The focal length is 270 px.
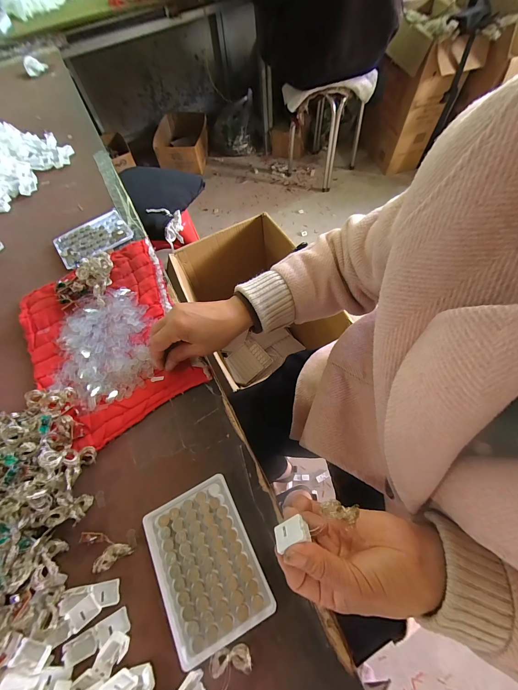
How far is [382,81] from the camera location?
1.336m

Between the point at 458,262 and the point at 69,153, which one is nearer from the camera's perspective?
the point at 458,262

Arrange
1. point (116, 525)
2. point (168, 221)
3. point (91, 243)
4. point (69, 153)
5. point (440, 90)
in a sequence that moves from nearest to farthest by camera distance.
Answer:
point (116, 525), point (91, 243), point (69, 153), point (168, 221), point (440, 90)

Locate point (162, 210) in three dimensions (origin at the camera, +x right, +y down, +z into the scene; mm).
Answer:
(-306, -425, 847)

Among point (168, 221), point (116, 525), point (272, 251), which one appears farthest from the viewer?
point (272, 251)

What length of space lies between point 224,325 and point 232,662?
319mm

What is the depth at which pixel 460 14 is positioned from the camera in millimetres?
1084

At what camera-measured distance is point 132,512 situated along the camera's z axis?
30.1 centimetres

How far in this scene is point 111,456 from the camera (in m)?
0.331

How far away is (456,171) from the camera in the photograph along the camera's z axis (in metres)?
0.169

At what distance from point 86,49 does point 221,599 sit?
2.068 m

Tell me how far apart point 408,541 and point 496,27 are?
178.1cm

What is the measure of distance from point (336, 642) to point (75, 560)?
27.4 cm

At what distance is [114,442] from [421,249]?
38.4 cm

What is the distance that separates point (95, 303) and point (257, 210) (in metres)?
1.414

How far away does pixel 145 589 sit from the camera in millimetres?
274

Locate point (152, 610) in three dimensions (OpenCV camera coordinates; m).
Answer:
(-0.107, 0.266, 0.267)

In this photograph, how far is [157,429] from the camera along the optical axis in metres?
0.339

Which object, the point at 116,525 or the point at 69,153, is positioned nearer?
the point at 116,525

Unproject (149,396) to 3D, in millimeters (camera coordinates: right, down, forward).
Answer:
(-145, 68, 355)

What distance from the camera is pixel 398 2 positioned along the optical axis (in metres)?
0.924

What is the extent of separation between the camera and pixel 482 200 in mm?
161
